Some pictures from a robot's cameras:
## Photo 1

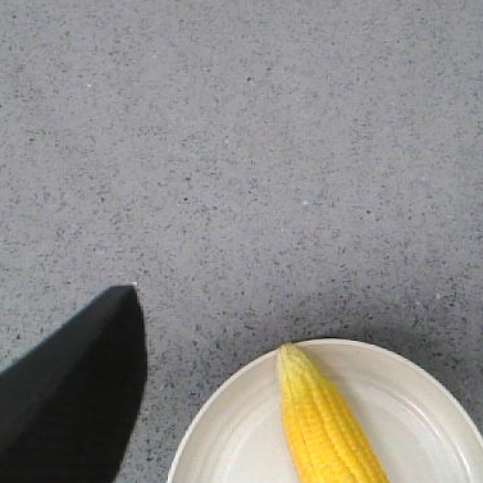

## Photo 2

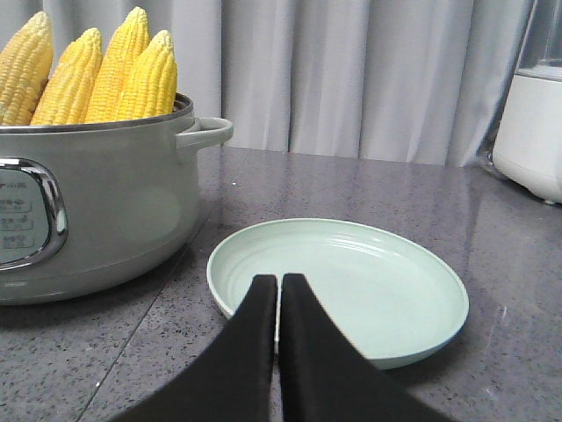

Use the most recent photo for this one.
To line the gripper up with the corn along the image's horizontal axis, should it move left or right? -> left
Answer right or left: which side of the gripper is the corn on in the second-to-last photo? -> right
